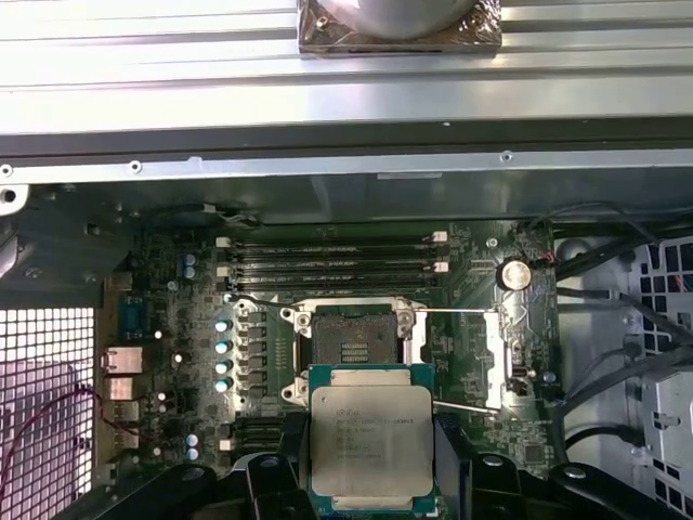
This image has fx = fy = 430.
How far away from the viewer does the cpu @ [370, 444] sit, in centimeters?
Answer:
The cpu @ [370, 444] sits about 15.2 centimeters away.
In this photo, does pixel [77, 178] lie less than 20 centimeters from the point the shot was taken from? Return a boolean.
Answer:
true
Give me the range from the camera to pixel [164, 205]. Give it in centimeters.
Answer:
Close to 25.0 centimeters.
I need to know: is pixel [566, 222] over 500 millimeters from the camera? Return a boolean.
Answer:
false
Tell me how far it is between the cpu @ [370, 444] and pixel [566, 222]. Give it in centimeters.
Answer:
About 24.6 centimeters, straight-line.
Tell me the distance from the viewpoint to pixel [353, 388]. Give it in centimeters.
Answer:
About 15.3 centimeters from the camera.
